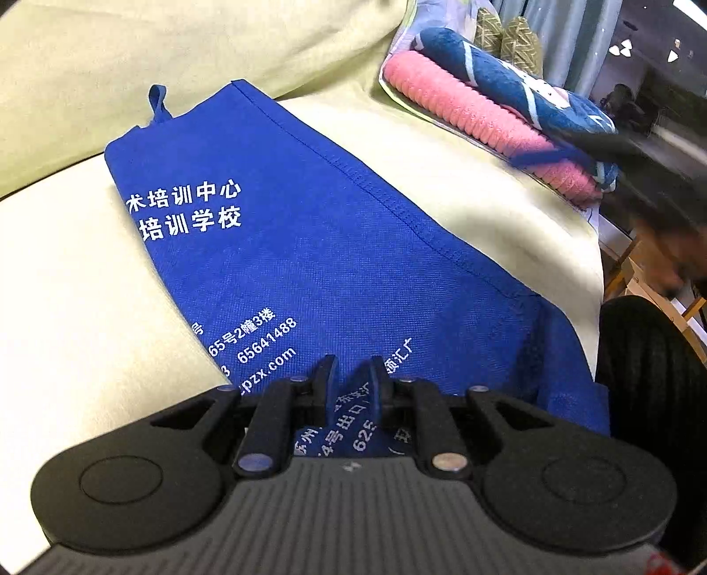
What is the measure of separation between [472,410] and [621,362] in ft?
1.305

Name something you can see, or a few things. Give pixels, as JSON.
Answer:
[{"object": "pale yellow-green cushion", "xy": [88, 310]}, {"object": "blue fabric shopping bag", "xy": [283, 230]}]

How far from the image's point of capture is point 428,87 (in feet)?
2.412

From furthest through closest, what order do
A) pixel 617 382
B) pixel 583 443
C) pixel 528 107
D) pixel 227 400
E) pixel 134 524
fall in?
pixel 528 107 → pixel 617 382 → pixel 227 400 → pixel 583 443 → pixel 134 524

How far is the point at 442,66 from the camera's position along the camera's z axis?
0.727m

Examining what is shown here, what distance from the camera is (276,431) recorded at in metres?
0.076

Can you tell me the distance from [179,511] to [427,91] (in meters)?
0.935

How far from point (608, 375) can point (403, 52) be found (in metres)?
0.923

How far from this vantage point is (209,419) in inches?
2.99

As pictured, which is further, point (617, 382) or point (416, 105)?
point (416, 105)

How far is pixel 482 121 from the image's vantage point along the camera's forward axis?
0.702 metres

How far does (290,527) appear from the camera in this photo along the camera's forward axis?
1.80 inches

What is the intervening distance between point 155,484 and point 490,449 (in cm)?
7.6

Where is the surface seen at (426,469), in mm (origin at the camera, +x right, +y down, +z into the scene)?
(14, 35, 62)

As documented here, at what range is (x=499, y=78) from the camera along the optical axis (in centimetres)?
64.1

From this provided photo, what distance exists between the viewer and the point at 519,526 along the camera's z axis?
4.2 centimetres

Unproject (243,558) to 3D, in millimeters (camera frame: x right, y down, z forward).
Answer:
(-18, 40, 38)

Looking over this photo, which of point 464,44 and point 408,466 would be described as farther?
point 464,44
